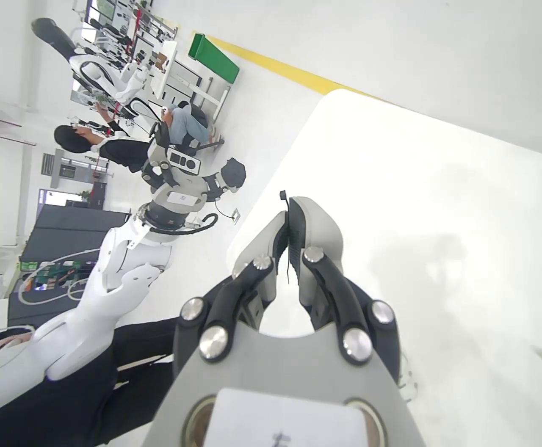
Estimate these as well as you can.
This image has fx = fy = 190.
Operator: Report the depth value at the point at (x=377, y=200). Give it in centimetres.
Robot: Roughly 33.7 cm.
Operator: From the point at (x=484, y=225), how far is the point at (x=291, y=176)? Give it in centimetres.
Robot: Best guess: 35.9 cm.
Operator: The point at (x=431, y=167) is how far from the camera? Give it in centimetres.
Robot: The depth is 29.2 cm.
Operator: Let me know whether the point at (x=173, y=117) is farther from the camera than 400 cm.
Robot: No
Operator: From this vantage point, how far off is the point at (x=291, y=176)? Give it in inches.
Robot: Around 19.2 in.
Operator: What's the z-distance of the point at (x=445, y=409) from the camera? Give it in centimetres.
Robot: Approximately 24.0 cm.
